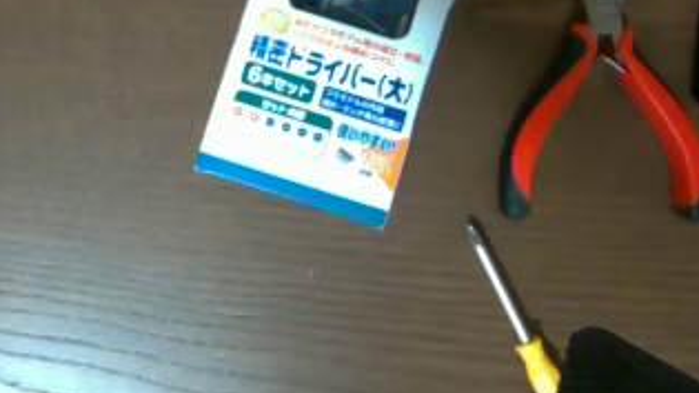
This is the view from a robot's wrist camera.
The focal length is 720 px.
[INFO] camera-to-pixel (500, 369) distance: 12.3 inches
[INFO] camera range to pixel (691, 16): 12.4 inches
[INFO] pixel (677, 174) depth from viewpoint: 12.3 inches
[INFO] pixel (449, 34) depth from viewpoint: 11.8 inches
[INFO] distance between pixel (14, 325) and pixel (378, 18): 7.5 inches
